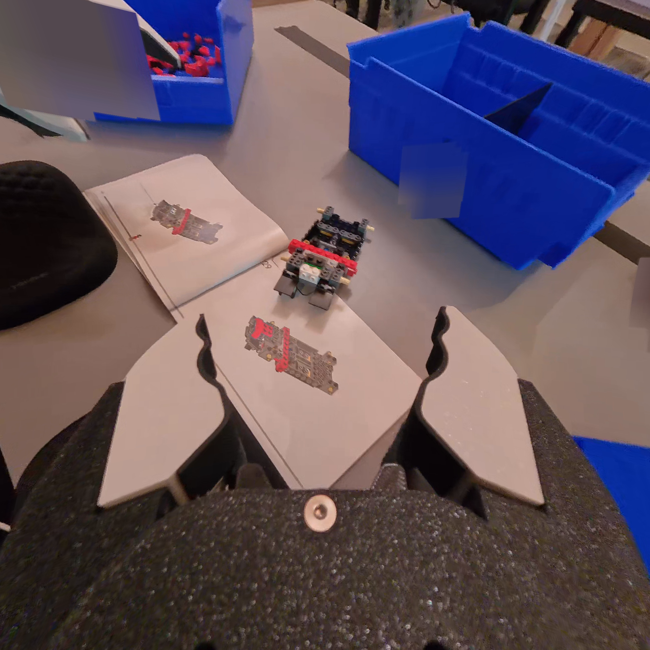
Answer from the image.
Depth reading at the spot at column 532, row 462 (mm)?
61 mm

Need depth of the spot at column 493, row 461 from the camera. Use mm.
62 mm

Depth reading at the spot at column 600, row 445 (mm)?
149 mm

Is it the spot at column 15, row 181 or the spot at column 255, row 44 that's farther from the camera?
the spot at column 255, row 44

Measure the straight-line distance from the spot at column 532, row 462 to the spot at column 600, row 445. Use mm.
141 mm

